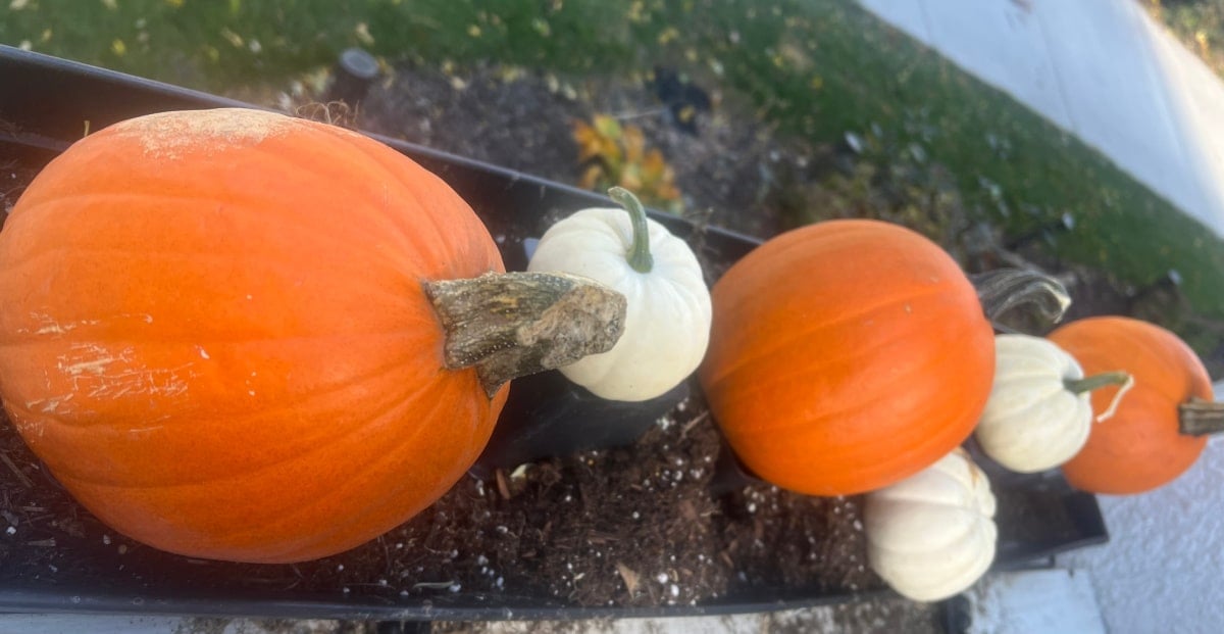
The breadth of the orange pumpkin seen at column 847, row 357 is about 0.171 m.
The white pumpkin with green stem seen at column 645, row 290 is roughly 0.095 m across.
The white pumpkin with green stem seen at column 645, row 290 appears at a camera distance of 0.434 m.
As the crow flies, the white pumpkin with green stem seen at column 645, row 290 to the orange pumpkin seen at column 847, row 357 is 0.154 m.
